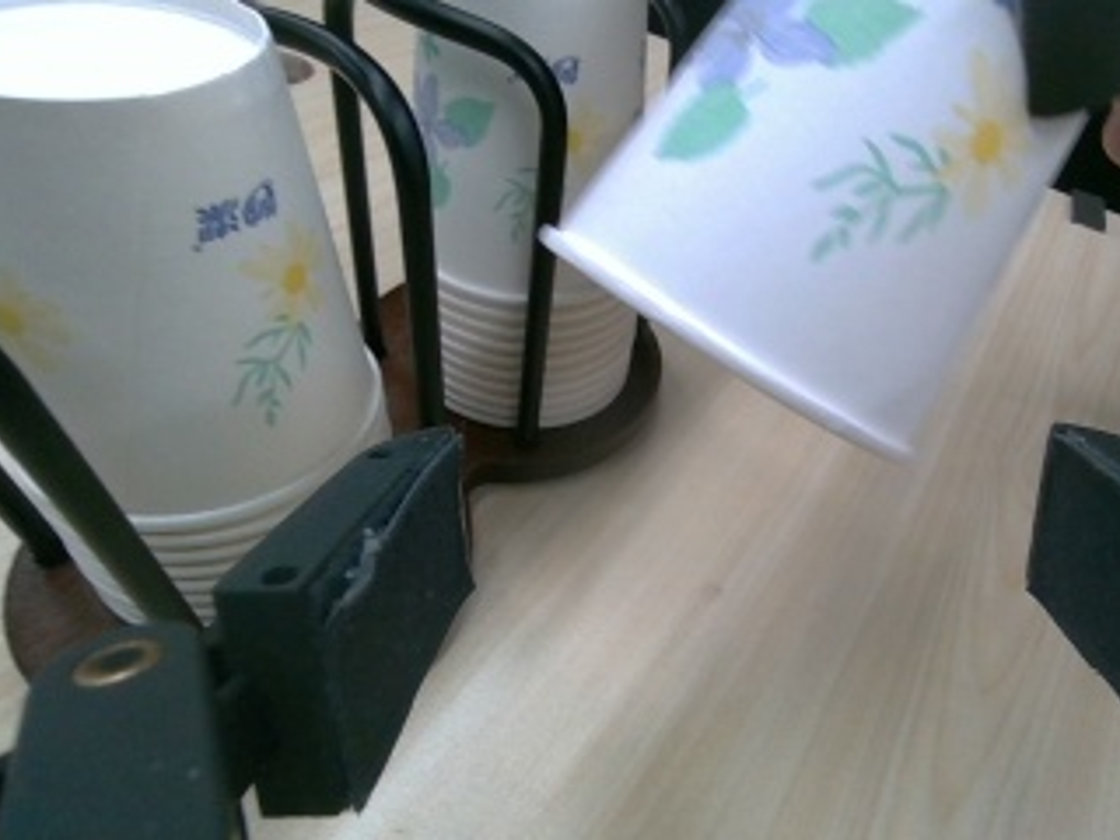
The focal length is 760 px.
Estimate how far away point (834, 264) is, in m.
0.101
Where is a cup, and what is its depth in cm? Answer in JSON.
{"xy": [803, 215], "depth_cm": 9.9}
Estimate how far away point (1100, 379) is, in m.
0.343
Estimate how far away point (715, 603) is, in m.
0.219
